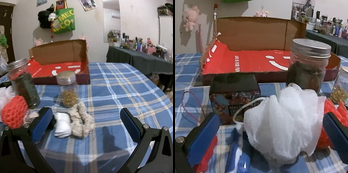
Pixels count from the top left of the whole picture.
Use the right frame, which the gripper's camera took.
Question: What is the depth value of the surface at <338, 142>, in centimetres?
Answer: 7.2

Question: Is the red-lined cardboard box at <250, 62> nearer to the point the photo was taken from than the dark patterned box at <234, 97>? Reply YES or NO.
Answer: NO

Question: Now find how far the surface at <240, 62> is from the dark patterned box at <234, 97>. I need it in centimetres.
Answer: 24.4

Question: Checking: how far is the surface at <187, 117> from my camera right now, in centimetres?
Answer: 18.3

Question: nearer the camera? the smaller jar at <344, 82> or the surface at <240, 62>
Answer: smaller jar at <344, 82>

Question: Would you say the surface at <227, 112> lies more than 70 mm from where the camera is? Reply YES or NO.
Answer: YES

